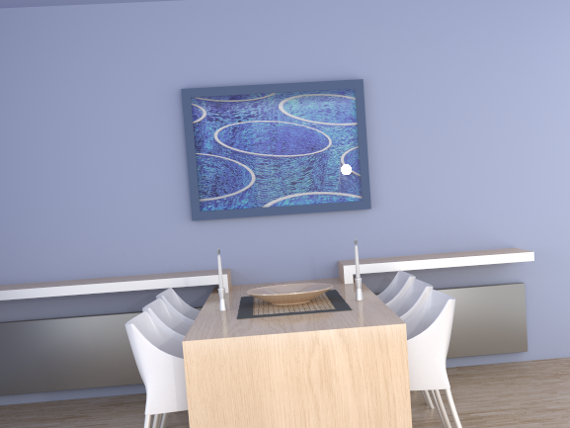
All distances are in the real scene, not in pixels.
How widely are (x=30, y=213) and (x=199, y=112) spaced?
4.44ft

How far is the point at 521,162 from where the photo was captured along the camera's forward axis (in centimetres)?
625

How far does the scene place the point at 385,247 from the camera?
6.25m

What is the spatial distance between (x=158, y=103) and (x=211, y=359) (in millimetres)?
2752

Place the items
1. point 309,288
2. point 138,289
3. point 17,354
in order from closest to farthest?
point 309,288, point 138,289, point 17,354

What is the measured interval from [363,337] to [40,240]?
10.1 feet

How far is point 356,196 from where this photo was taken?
617 centimetres

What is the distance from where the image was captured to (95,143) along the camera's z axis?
20.3 ft

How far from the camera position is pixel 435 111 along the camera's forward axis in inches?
245

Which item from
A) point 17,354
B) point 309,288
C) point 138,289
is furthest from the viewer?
point 17,354

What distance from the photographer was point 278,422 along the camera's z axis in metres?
3.91

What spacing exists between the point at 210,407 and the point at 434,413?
1.67 metres

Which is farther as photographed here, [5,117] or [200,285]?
[5,117]

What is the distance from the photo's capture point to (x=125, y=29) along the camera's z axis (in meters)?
6.19

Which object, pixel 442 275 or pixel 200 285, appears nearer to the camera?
pixel 200 285

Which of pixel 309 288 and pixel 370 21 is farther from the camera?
pixel 370 21

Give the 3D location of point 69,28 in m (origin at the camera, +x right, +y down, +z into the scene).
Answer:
(-1.45, -1.25, 6.18)

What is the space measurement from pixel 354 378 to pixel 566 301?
9.69ft

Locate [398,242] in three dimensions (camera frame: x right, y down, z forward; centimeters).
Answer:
(81, 20, 625)

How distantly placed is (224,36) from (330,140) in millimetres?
1019

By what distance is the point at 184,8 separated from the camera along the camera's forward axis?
619 centimetres

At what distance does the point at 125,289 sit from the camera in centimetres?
576

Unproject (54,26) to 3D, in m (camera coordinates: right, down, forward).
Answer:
(-1.54, -1.26, 6.18)
